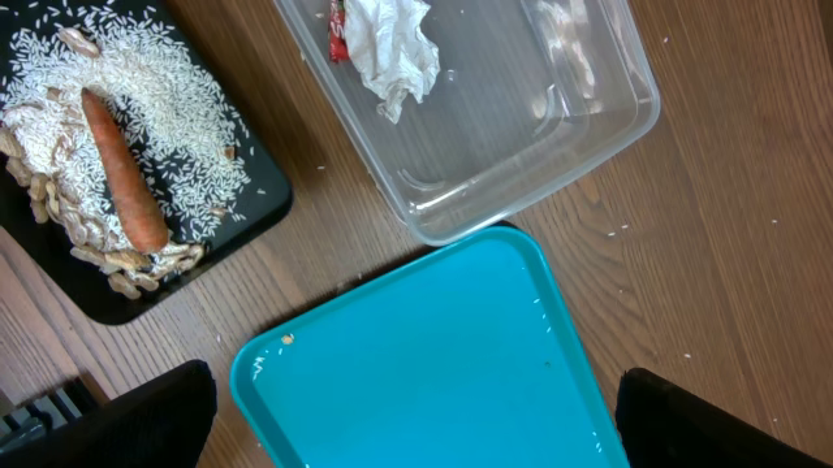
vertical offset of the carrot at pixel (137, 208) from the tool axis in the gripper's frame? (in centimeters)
4.7 centimeters down.
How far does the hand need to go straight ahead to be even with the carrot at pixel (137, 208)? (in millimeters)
217 millimeters.
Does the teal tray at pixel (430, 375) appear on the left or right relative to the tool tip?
Right.
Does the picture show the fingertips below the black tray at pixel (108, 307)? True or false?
True.
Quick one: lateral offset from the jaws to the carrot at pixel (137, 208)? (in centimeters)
20.9 centimeters left.
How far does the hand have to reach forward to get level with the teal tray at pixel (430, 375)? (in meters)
0.230 meters.
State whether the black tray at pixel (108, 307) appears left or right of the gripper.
Left.
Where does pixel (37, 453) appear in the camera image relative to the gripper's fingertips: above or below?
Below.
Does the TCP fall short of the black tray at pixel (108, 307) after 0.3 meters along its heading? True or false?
False.
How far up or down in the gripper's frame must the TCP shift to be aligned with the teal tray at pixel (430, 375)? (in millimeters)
223 millimeters down.
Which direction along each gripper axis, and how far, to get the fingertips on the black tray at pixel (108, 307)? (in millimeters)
249 millimeters left, 128 millimeters down and 205 millimeters forward.
